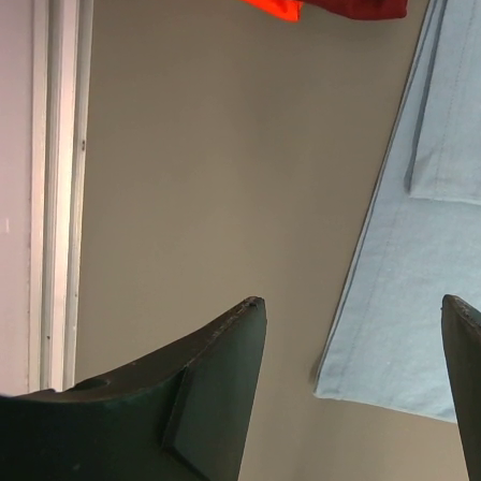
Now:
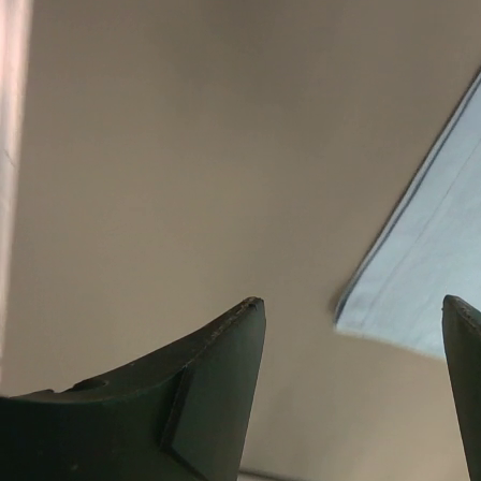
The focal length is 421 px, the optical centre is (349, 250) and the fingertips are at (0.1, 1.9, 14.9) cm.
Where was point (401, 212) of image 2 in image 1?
[346, 293]
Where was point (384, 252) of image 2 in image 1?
[342, 327]
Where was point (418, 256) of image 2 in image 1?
[370, 327]
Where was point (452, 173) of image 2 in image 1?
[378, 258]
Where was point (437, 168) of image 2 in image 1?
[365, 256]
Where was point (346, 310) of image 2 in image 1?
[322, 378]
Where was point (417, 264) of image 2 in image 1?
[371, 334]
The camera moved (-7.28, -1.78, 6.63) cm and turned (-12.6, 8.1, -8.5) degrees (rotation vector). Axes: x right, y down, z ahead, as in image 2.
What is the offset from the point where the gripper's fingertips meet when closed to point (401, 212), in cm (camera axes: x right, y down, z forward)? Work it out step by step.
Same point in image 1: (346, 293)
Lens distortion: small
Without the rotation = (346, 293) rotated by (12.6, -8.1, 8.5) degrees = (286, 195)
Parallax in x = 286 - 401 = -115 px
Pixels from centre = 286 - 349 = -63 px
Depth = (focal length * move right - pixels from centre * move ahead) / parallax = (421 * (-7.28) - (-63) * 6.63) / (-115) = (-3064.88 - (-417.69)) / (-115) = -2647.19 / (-115) = 23.0 cm
Right of the camera = (x - centre x) * depth / focal length = (401 - 349) * 23.0 / 421 = 2.8 cm
Down from the camera = (y - centre y) * depth / focal length = (212 - 250) * 23.0 / 421 = -2.1 cm
From the fingertips = (right, down, depth) - fingertips = (2.8, -2.1, 23.0) - (0.1, 1.9, 14.9) = (2.7, -4.0, 8.1) cm
Between the fingers? no
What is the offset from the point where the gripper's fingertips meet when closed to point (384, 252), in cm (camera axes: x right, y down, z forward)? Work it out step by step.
Same point in image 1: (342, 327)
Lens distortion: small
Without the rotation = (342, 327) rotated by (12.6, -8.1, 8.5) degrees = (278, 228)
Parallax in x = 278 - 384 = -106 px
Pixels from centre = 278 - 349 = -71 px
Depth = (focal length * move right - pixels from centre * move ahead) / parallax = (421 * (-7.28) - (-71) * 6.63) / (-106) = (-3064.88 - (-470.73)) / (-106) = -2594.15 / (-106) = 24.5 cm
Right of the camera = (x - centre x) * depth / focal length = (384 - 349) * 24.5 / 421 = 2.0 cm
Down from the camera = (y - centre y) * depth / focal length = (252 - 250) * 24.5 / 421 = 0.1 cm
From the fingertips = (right, down, depth) - fingertips = (2.0, 0.1, 24.5) - (0.1, 1.9, 14.9) = (1.9, -1.8, 9.6) cm
Between the fingers? no
